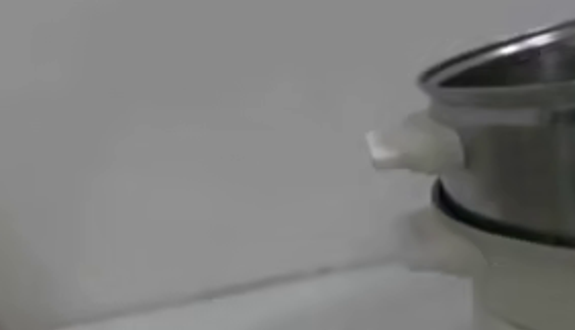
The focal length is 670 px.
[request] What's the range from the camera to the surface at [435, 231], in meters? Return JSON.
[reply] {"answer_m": 0.397}
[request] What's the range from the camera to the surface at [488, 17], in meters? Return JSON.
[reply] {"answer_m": 0.706}
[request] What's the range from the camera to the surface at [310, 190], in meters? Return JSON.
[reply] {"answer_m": 0.732}
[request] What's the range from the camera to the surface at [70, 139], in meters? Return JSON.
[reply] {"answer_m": 0.707}
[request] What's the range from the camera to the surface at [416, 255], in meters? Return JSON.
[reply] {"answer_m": 0.402}
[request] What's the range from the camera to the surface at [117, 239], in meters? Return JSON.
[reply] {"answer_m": 0.731}
